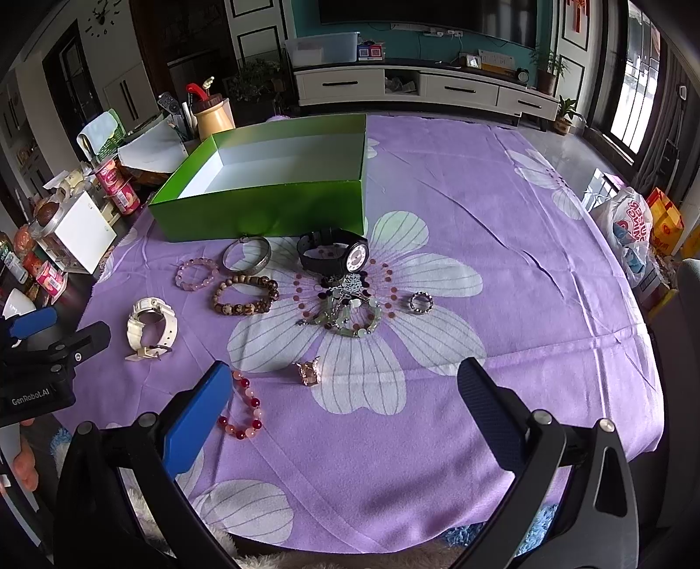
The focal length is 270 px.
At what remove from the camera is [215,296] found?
0.258 metres

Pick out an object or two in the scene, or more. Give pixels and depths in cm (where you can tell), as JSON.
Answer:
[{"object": "empty green box", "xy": [263, 210], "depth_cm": 27.2}, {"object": "plastic bag", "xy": [630, 228]}, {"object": "cream watch", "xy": [151, 328], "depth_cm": 24.6}]

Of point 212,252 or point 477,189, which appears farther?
point 477,189

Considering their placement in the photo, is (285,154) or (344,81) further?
(344,81)

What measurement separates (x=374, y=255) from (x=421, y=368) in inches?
4.96

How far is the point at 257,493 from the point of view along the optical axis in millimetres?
152

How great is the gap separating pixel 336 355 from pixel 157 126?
0.615 metres

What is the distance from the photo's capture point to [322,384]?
20.6 centimetres

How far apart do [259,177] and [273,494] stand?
41.8 centimetres

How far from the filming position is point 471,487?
143 mm

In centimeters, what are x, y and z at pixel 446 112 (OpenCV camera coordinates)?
(72.7, -124.8, 157.1)

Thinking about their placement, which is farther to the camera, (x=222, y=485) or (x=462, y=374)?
(x=222, y=485)

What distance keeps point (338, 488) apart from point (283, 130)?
46.8cm

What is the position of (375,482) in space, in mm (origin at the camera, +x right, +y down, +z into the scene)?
(21, 143, 156)

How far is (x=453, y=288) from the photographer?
0.248 metres

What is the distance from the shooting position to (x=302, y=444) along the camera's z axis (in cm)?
17.7

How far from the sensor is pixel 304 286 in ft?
0.861

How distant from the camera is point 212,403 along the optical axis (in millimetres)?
87
